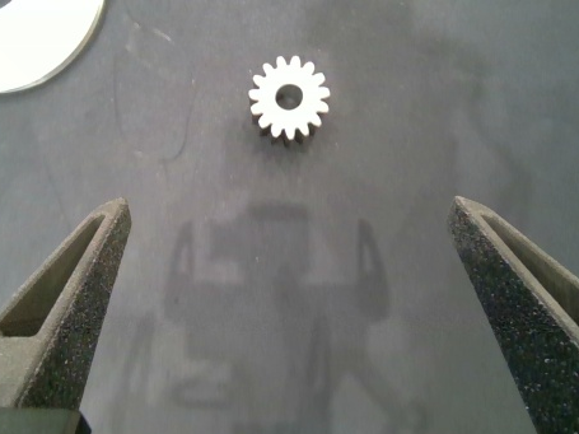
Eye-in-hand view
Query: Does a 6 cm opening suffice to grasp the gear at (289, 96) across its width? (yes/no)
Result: Yes
